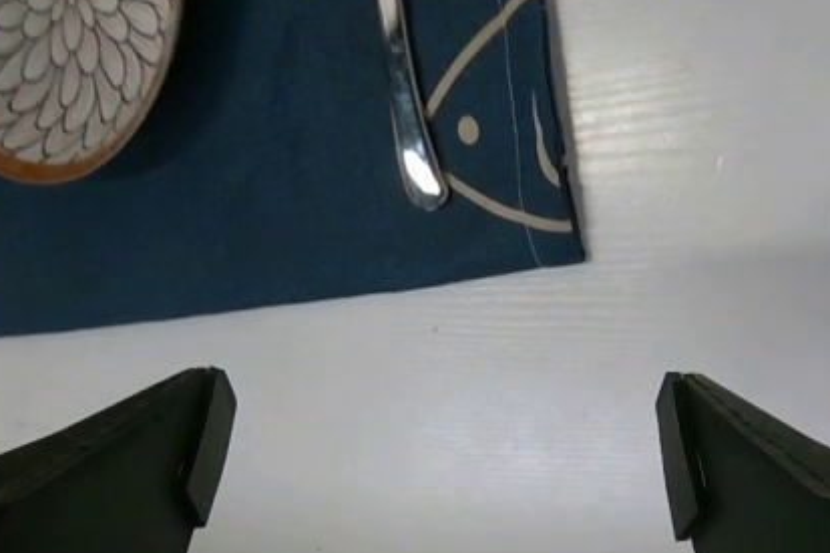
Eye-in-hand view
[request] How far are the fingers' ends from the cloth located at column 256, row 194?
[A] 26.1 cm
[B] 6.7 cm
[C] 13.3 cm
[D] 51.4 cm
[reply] A
